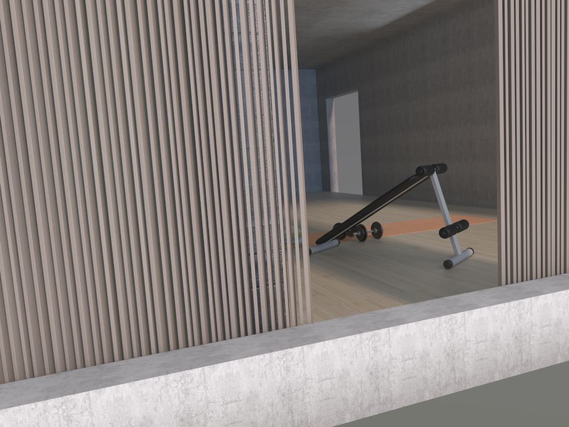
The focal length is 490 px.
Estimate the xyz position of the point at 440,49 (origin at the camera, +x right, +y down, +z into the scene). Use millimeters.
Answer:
(2284, -2398, 7196)

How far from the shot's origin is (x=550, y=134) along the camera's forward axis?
2.23m

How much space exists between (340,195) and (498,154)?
7.71 m

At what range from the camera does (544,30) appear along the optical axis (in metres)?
2.18

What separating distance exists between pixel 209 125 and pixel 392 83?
7327 millimetres

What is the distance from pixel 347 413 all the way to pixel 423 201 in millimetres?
6594

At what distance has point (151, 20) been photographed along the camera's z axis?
5.17ft

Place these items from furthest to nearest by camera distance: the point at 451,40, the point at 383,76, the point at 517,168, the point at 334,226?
the point at 383,76 > the point at 451,40 > the point at 334,226 > the point at 517,168

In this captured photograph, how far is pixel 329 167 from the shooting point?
11.1 meters

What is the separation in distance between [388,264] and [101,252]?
8.56ft

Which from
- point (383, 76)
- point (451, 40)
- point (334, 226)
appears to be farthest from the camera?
point (383, 76)

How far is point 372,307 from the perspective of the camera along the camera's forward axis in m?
2.80

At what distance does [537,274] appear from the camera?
7.46ft

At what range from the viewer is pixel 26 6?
1455 mm

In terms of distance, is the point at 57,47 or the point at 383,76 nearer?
the point at 57,47

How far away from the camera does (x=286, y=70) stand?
1.75 meters

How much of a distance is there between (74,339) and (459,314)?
1.37 metres

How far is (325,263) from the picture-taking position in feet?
13.1

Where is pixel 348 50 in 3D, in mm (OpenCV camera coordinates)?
(1212, -3079, 9304)

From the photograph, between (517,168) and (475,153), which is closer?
(517,168)

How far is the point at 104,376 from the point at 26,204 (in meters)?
0.57

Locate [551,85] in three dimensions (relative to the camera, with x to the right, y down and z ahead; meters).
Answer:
(1.19, -0.57, 2.20)
